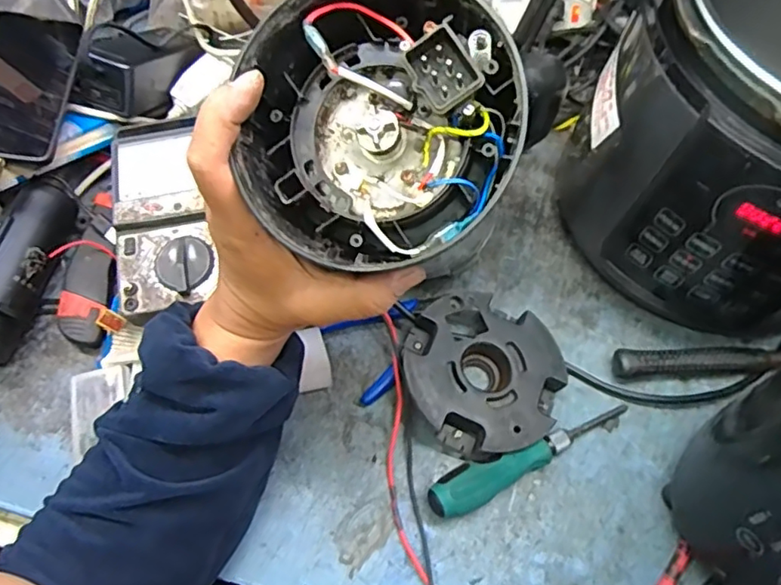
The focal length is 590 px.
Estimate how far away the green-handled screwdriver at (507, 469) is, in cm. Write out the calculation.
Opposite edges: (441, 517), (622, 404)
Physical size across the line of sight: about 16.4 cm
Size in the image = sqrt((622 - 441)^2 + (517 - 404)^2) = 213 px
Depth = focal length * physical size / size in the image = 590 * 16.4 / 213 = 45.4 cm
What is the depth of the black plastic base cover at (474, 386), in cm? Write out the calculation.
Opposite edges: (484, 292), (484, 461)
Physical size across the line of sight: about 13.8 cm
Size in the image = 461 - 292 = 169 px
Depth = focal length * physical size / size in the image = 590 * 13.8 / 169 = 48.2 cm
